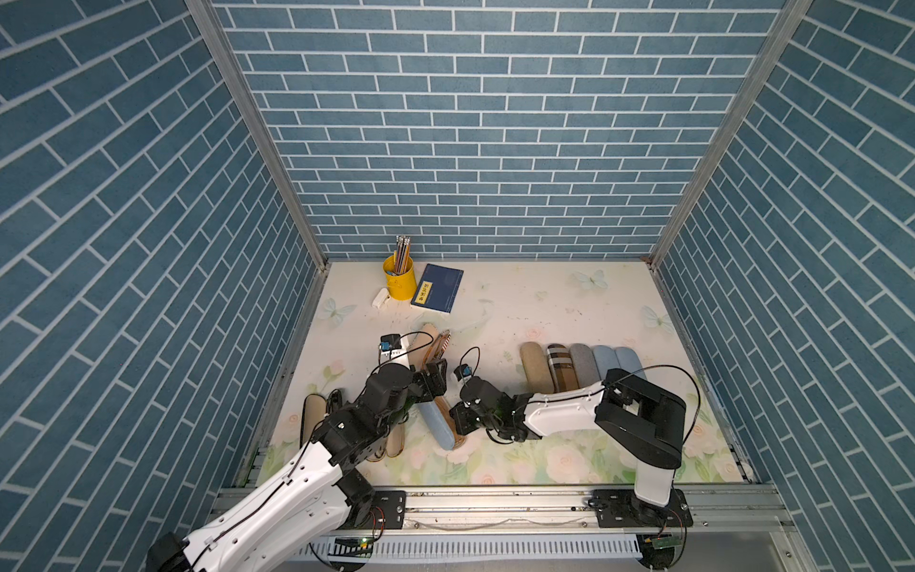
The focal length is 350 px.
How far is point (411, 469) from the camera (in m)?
0.806
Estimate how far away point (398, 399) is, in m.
0.571
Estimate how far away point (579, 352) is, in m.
0.963
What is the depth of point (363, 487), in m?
0.665
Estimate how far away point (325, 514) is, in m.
0.594
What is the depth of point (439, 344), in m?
1.009
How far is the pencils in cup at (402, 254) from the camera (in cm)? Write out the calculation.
True size ≈ 11.9 cm
Edges: (401, 273), (403, 234)
Apparent size = √((403 - 401)² + (273 - 234)²) = 39 px
Depth = focal length · true size / apparent size = 350 · 11.9 / 39 = 106.8 cm
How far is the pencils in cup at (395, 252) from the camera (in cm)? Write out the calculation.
True size ≈ 10.9 cm
Edges: (394, 270), (396, 234)
Apparent size = √((396 - 394)² + (270 - 234)²) = 36 px
Depth = focal length · true size / apparent size = 350 · 10.9 / 36 = 106.0 cm
